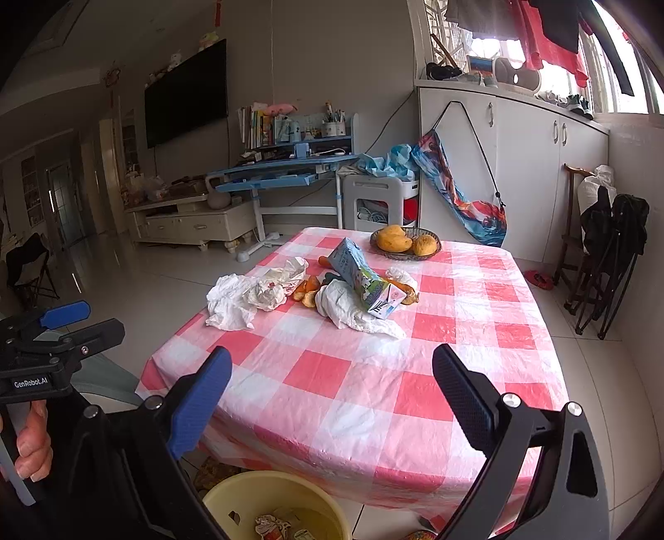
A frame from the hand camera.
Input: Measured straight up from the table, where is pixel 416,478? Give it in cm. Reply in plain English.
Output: It's 0.0 cm up.
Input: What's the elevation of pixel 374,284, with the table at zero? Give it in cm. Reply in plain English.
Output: Its height is 5.2 cm.
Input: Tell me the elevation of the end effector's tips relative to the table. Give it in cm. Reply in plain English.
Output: I'd estimate 11.2 cm.
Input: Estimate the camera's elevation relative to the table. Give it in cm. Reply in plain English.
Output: The camera is at 20.7 cm.
